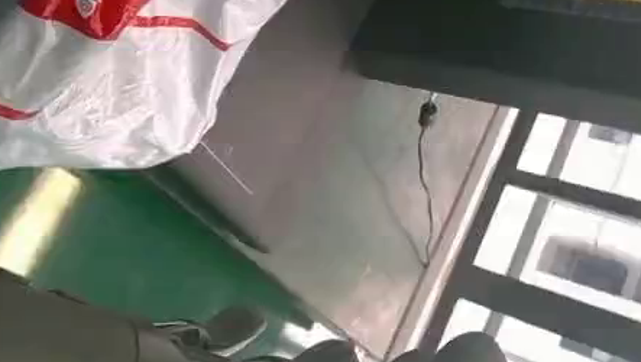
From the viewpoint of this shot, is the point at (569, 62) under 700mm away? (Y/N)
Y
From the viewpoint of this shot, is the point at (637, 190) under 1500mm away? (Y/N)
N
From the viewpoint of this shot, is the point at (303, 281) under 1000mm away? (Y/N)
Y
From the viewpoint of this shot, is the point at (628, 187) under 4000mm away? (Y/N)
Y
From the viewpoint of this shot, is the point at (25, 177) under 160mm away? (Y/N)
N
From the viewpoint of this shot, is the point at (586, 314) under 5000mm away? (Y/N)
Y
